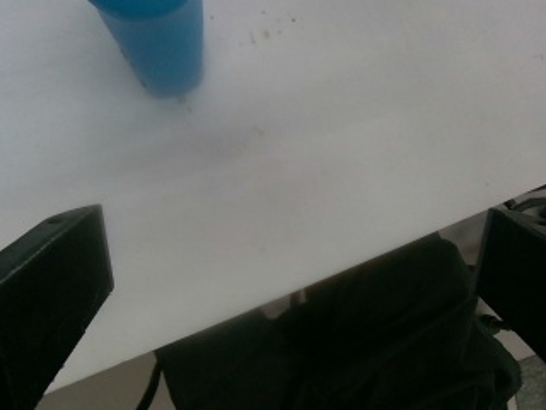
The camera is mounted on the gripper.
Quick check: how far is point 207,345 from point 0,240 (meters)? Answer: Approx. 0.169 meters.
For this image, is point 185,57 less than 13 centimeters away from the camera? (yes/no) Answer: No.
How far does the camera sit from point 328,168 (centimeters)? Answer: Approx. 28.1 centimeters.
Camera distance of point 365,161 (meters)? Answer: Approx. 0.286 meters.
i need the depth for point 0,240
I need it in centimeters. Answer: Approx. 24.1 centimeters.
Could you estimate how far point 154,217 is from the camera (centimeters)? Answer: Approx. 26.0 centimeters.
